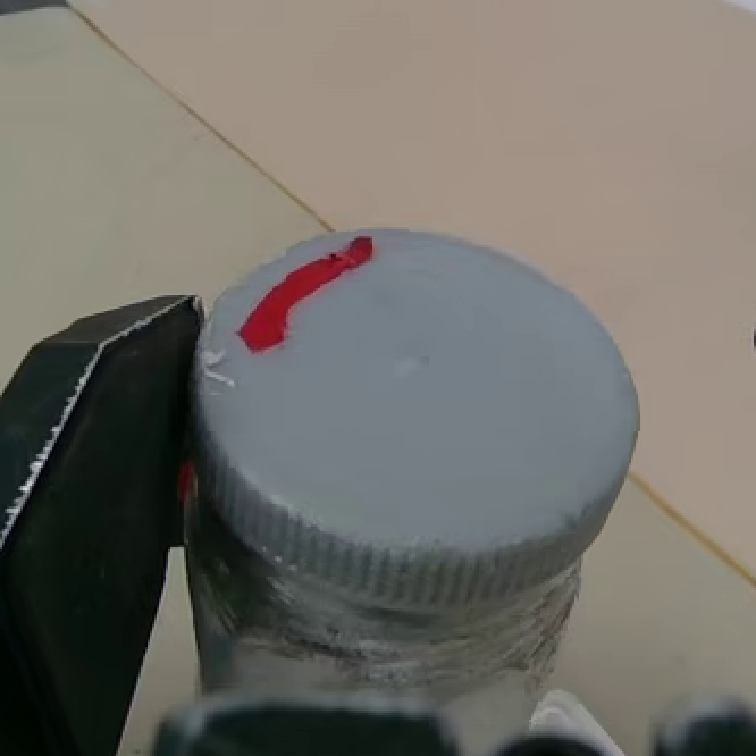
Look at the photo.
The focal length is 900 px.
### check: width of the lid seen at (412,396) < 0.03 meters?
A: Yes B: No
B

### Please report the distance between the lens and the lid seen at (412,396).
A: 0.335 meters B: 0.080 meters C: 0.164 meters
B

